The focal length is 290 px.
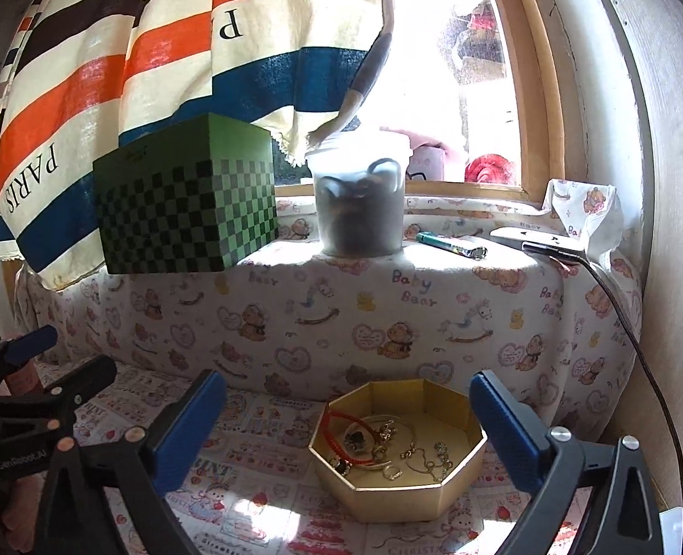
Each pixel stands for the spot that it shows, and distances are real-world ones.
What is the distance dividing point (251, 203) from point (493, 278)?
0.231m

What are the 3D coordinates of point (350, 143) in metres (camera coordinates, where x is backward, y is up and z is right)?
(-0.211, 0.105, 0.006)

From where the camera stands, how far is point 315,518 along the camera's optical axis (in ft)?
0.478

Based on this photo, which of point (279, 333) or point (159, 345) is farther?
point (159, 345)

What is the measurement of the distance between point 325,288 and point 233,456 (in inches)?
6.54

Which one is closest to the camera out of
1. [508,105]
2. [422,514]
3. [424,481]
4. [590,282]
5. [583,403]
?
[422,514]

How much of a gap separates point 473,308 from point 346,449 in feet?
0.501

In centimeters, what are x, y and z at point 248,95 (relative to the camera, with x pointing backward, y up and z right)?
(-24.1, 18.2, -9.4)

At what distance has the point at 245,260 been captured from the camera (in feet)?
0.842

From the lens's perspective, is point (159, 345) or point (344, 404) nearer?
point (344, 404)

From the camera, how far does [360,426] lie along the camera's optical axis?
0.232m

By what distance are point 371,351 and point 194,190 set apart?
0.204 metres

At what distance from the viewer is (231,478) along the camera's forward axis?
17.6 centimetres

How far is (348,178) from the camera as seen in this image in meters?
0.224

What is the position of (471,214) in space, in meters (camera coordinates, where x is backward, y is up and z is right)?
(-0.306, 0.073, 0.148)

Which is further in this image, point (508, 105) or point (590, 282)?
point (508, 105)

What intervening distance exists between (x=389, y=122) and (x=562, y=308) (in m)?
0.334

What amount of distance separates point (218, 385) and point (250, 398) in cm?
20.8

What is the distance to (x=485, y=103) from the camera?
0.377 meters

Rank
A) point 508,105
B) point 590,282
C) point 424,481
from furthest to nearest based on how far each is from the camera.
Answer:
1. point 508,105
2. point 590,282
3. point 424,481

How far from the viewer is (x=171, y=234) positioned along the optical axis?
22.4cm

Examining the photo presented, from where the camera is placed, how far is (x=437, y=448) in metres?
0.194

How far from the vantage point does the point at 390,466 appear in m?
0.184
